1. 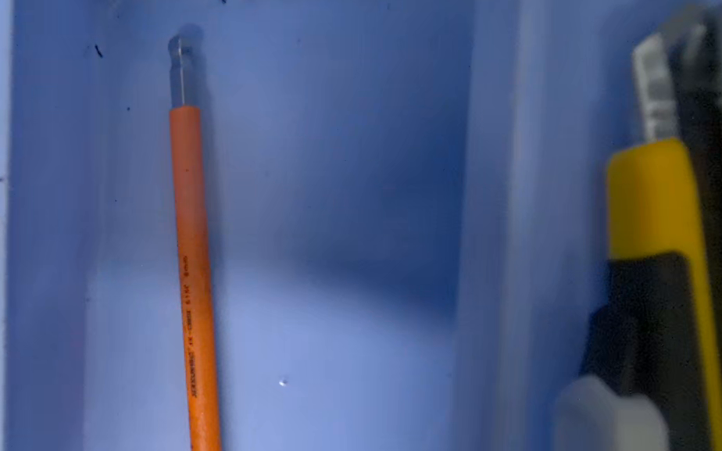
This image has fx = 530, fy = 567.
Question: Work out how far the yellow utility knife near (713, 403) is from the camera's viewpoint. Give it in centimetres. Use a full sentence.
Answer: The camera is separated from the yellow utility knife near (713, 403) by 11.2cm.

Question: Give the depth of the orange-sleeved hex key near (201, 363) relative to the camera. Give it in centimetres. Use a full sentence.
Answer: In camera coordinates, the orange-sleeved hex key near (201, 363) has a depth of 16.3cm.

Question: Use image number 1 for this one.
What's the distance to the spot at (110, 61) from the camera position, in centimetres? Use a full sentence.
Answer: The camera is separated from the spot at (110, 61) by 16.7cm.

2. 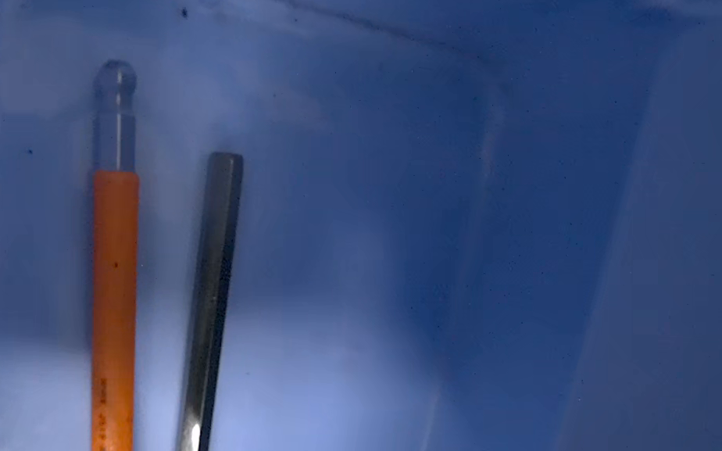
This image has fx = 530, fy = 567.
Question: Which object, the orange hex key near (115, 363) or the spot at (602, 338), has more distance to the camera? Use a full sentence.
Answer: Seen from the camera, of the orange hex key near (115, 363) and the spot at (602, 338) the further one is the orange hex key near (115, 363).

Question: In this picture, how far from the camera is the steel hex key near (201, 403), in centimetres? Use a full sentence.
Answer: From the lens, the steel hex key near (201, 403) is about 13.0cm away.

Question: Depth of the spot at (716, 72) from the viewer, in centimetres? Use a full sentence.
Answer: The spot at (716, 72) sits 8.5cm from the camera.

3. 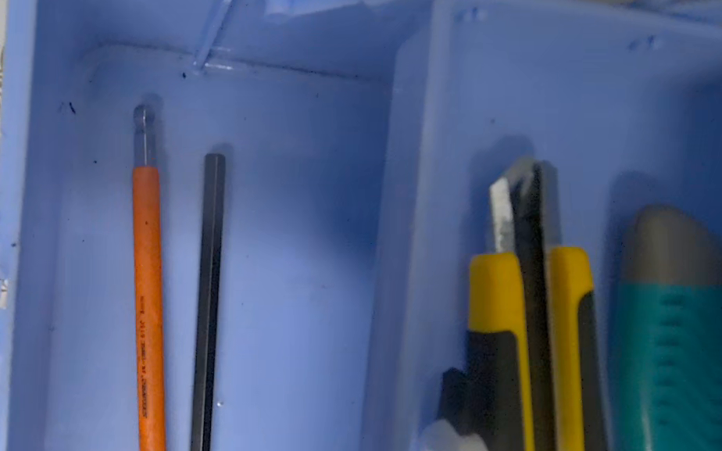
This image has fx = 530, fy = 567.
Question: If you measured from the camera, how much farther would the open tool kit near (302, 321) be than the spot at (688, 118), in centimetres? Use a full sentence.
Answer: With the spot at (688, 118) set to zero depth, the open tool kit near (302, 321) sits at 3.0cm.

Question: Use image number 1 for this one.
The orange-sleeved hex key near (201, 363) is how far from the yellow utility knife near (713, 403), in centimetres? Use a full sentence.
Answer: The distance from the yellow utility knife near (713, 403) to the orange-sleeved hex key near (201, 363) is 12.0cm.

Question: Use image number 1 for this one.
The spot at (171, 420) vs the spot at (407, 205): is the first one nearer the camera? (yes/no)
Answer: Yes.

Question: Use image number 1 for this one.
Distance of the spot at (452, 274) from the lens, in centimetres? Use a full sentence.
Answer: In camera coordinates, the spot at (452, 274) has a depth of 19.5cm.

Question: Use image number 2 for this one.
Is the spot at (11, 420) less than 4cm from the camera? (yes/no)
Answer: No.

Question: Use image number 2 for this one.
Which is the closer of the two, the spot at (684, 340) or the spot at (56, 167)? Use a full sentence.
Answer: Of the spot at (684, 340) and the spot at (56, 167), the lower depth value goes to the spot at (684, 340).

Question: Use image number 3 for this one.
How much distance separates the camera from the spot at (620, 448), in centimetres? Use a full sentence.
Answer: The camera is separated from the spot at (620, 448) by 17.2cm.

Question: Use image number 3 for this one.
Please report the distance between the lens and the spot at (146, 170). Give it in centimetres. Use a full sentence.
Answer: Along the camera's viewing axis, the spot at (146, 170) is 18.1cm out.

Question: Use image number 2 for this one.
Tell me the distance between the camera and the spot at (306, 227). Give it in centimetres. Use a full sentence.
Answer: In camera coordinates, the spot at (306, 227) has a depth of 14.4cm.

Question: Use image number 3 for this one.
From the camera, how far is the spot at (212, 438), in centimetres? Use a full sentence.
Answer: The distance between the lens and the spot at (212, 438) is 19.7cm.

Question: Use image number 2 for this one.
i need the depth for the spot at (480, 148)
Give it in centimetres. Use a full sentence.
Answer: The camera's distance to the spot at (480, 148) comes out to 17.0cm.

